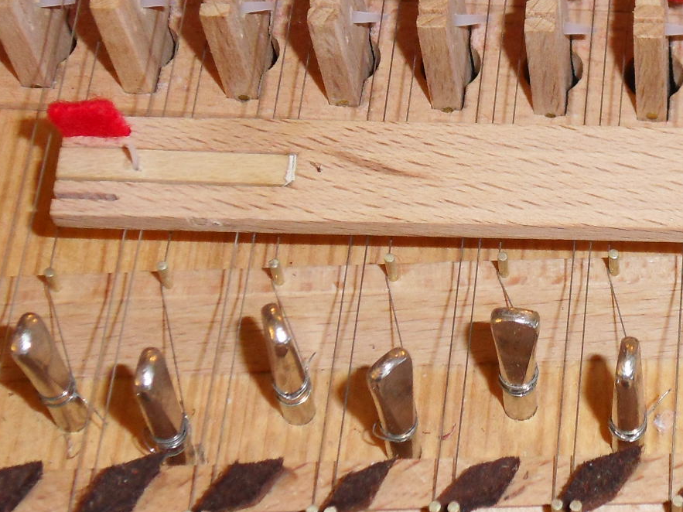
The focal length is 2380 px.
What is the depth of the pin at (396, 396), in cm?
27.8
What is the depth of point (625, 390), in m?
0.28
